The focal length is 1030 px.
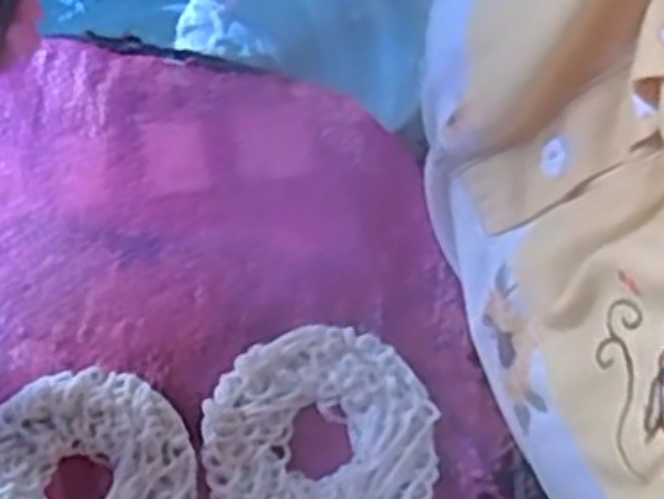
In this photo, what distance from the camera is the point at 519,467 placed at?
1.164 feet

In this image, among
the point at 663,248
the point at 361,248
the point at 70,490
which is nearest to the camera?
the point at 663,248

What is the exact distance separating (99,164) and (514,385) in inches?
7.10

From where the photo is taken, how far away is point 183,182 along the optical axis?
400mm

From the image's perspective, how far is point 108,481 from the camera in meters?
0.355

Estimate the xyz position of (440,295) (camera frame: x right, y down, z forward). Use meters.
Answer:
(0.039, 0.016, 0.380)

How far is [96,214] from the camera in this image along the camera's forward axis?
392 millimetres

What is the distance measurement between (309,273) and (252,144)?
5.9cm

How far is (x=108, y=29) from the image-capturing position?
632 millimetres

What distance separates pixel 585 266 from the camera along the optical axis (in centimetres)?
29.8

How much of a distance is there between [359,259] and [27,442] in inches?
5.35

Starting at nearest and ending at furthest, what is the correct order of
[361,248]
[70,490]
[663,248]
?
[663,248] → [70,490] → [361,248]

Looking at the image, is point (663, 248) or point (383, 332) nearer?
point (663, 248)

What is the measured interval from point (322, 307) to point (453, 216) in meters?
0.060

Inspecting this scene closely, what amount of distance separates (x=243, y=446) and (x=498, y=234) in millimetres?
112

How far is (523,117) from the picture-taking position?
31.8cm

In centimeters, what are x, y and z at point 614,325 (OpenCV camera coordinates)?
(7.5, 2.0, 28.6)

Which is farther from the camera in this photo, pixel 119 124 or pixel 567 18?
pixel 119 124

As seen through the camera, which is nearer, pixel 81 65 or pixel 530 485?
pixel 530 485

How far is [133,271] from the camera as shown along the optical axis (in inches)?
15.12

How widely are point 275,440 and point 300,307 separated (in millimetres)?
50

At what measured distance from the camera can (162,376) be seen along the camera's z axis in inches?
14.54

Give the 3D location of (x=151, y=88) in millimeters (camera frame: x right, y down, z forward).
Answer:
(-72, -64, 408)
